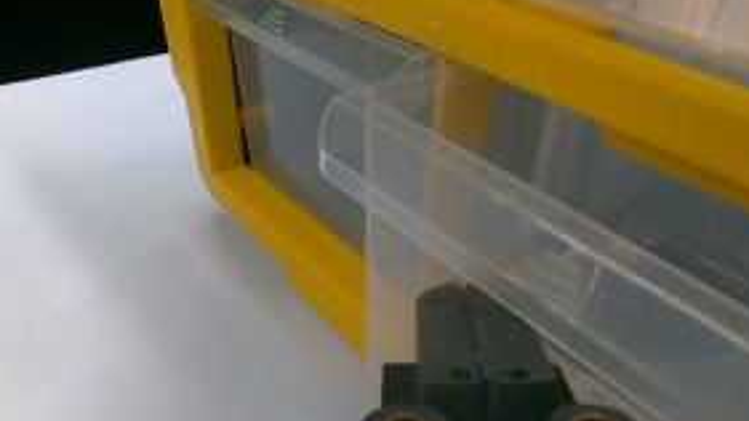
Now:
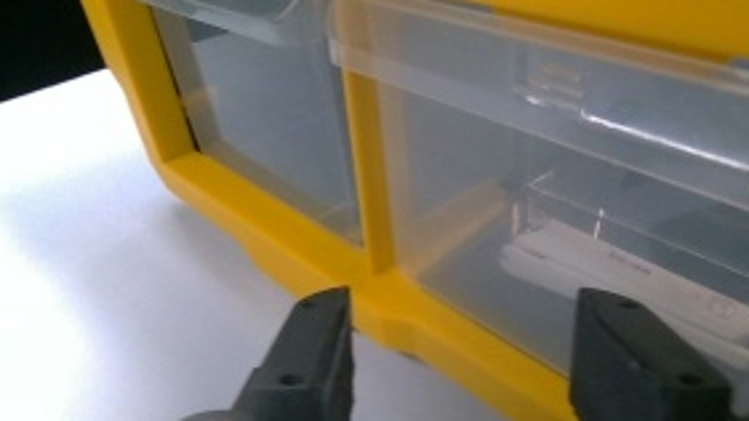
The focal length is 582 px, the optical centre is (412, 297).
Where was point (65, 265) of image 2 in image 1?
[104, 259]
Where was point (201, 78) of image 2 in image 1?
[262, 94]
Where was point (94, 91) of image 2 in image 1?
[142, 81]
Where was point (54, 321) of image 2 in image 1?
[90, 315]
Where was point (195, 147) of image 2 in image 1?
[246, 161]
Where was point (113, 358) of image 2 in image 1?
[146, 363]
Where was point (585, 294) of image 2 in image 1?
hidden
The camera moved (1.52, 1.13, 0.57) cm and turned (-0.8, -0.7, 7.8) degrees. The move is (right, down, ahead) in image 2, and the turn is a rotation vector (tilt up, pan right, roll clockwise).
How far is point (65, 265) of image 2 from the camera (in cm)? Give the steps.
Same point in image 1: (104, 259)
Lens distortion: small
With the camera's turn undone = (104, 259) rotated by (0.8, 0.7, -7.8) degrees = (110, 293)
Disparity in x = 110 − 65 = 45 px
Pixels from centre = 110 − 412 = -302 px
Depth = (focal length × move right − pixels from centre × move ahead) / disparity = (582 × 1.52 − (-302) × 0.57) / 45 = (884.64 − (-172.14)) / 45 = 1056.78 / 45 = 23.5 cm
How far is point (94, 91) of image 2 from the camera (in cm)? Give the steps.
Same point in image 1: (142, 81)
Lens distortion: small
With the camera's turn undone = (142, 81) rotated by (0.8, 0.7, -7.8) degrees = (122, 111)
Disparity in x = 122 − 94 = 28 px
Pixels from centre = 122 − 412 = -290 px
Depth = (focal length × move right − pixels from centre × move ahead) / disparity = (582 × 1.52 − (-290) × 0.57) / 28 = (884.64 − (-165.3)) / 28 = 1049.94 / 28 = 37.5 cm
